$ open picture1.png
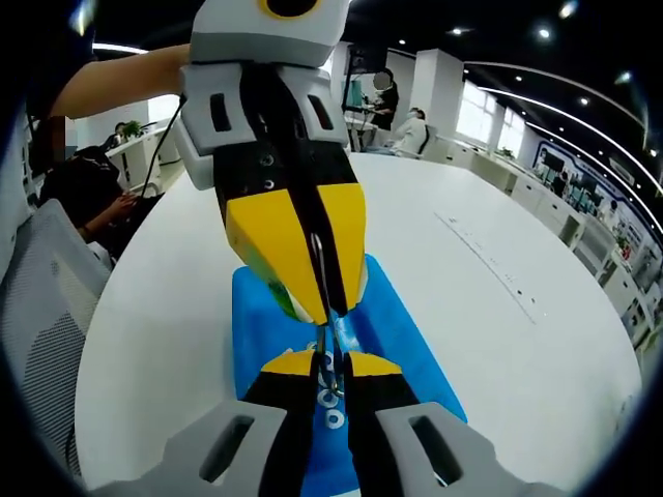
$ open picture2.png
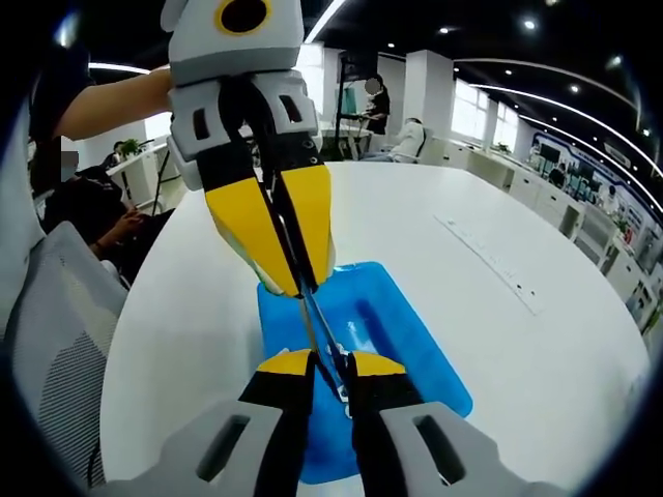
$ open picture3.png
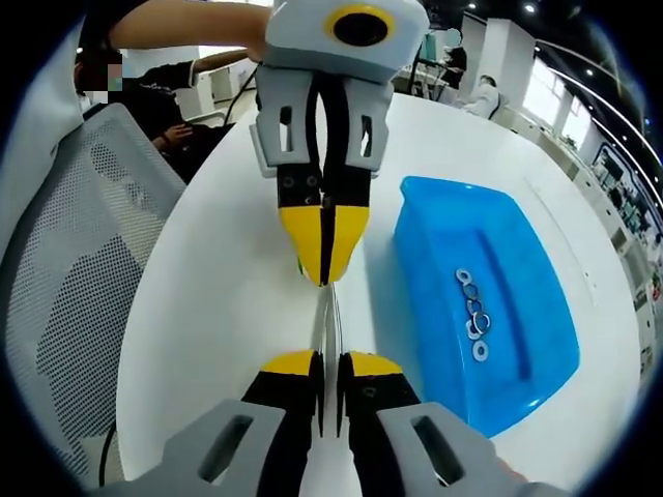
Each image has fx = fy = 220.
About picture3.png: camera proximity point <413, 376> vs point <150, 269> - point <413, 376>
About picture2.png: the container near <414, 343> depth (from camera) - 161 mm
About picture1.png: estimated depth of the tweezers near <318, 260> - 78 mm
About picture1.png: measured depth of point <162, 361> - 132 mm
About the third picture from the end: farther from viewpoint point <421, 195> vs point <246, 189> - point <421, 195>
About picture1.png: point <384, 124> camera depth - 2125 mm
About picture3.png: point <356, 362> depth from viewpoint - 93 mm
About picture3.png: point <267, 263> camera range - 158 mm
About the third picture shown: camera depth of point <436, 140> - 323 mm
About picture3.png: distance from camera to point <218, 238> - 169 mm
